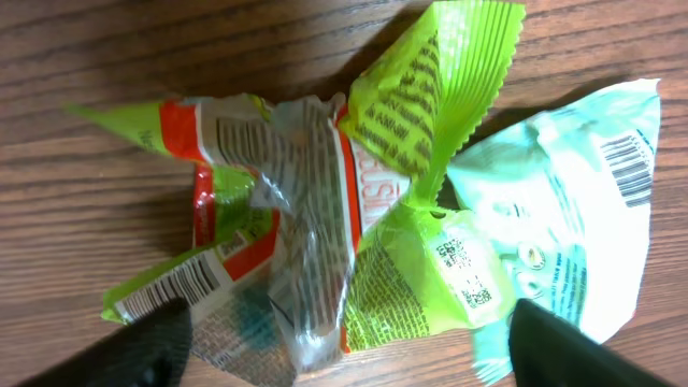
Is the barcode seen at (629, 166) within a radius of 25 centimetres around the gripper fingertips? True or false? True
What's the move from fingertips to the green packet seen at (424, 92), per gripper axis, in centimetres? Count right and down and forward as positive. (2.0, -5.7, 1.7)
